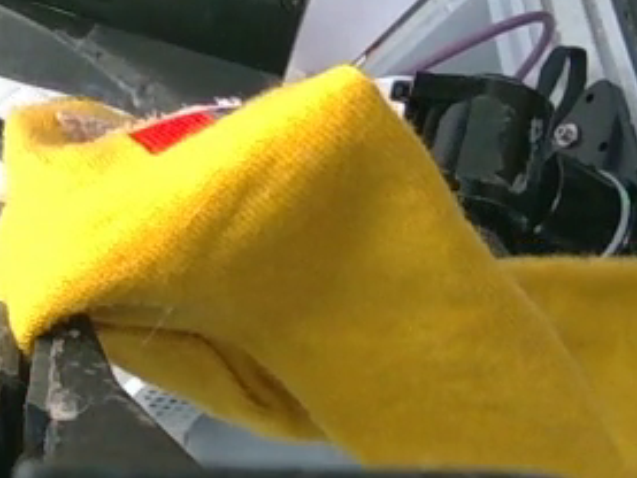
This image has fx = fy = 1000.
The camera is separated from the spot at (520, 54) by 74.3 centimetres.
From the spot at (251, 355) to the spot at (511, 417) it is 3.8 centimetres.
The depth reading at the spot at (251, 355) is 13.5 centimetres.
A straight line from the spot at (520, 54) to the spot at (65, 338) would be 66.3 centimetres long.
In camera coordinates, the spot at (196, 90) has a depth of 23.2 centimetres.
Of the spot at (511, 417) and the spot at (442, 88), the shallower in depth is the spot at (511, 417).
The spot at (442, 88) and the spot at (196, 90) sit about 32.2 centimetres from each other.
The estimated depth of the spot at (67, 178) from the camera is 12.8 centimetres.
